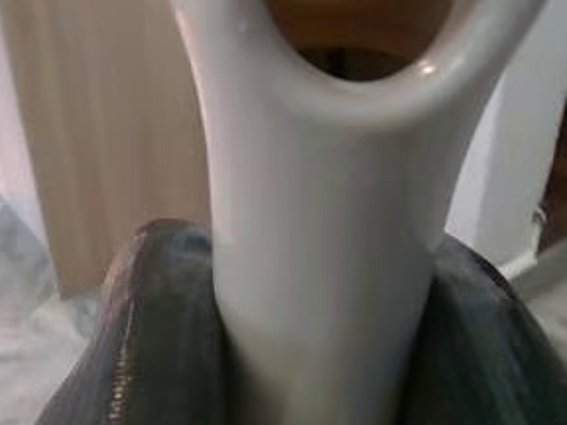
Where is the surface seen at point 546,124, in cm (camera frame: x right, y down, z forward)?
(32.8, -11.0, 102.0)

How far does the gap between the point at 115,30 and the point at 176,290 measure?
1034 millimetres

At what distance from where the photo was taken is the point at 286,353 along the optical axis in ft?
0.243

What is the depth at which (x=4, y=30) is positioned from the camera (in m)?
0.963

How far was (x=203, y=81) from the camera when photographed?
64mm

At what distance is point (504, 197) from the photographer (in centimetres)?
104.4

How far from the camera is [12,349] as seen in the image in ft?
3.698

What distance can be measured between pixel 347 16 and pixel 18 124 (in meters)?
1.047

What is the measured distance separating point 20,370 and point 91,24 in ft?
1.575

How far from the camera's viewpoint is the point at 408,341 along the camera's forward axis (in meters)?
0.078

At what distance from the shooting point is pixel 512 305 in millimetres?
77

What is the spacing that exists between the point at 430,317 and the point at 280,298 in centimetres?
1.7

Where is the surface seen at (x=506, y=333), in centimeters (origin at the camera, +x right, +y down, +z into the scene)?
(2.0, 1.1, 7.2)

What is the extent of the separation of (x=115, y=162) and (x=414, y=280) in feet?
3.650

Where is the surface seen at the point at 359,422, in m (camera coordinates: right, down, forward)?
(0.008, 0.021, 0.081)

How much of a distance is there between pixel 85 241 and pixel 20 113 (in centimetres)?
23.7

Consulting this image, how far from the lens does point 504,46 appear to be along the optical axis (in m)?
0.063

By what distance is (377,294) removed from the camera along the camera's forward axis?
0.071 meters
